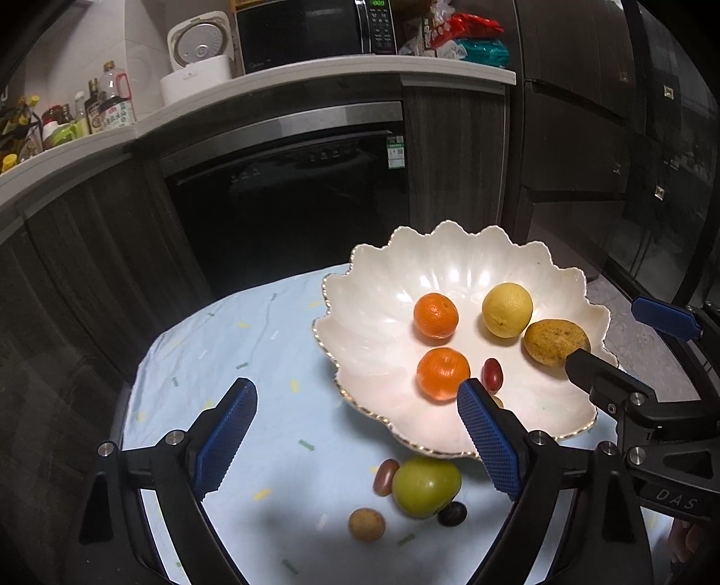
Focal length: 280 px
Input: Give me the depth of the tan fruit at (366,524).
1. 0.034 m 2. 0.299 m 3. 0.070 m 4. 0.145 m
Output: 4.
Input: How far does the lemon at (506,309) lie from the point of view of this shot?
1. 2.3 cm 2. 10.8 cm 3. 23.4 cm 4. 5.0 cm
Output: 3.
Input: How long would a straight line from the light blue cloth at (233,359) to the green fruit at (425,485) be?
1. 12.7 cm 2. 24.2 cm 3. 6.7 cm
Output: 2.
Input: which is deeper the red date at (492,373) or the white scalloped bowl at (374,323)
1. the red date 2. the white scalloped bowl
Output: 2.
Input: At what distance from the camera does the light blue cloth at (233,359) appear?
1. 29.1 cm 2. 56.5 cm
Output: 1.
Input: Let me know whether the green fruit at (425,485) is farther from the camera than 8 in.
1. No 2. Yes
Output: 1.
